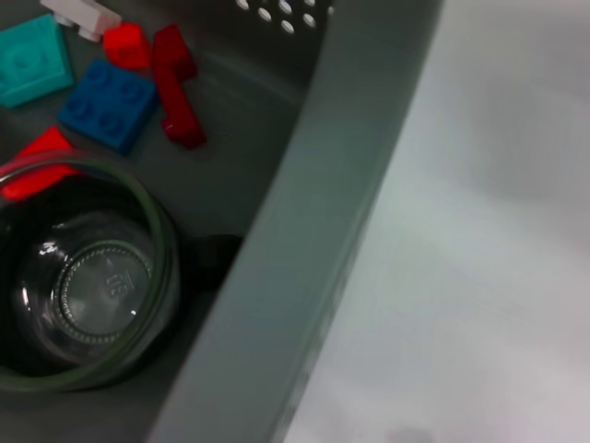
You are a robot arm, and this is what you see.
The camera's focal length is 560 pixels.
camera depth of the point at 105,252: 0.219 m
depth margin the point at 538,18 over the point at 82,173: 0.042 m
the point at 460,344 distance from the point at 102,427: 0.135 m
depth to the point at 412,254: 0.220 m
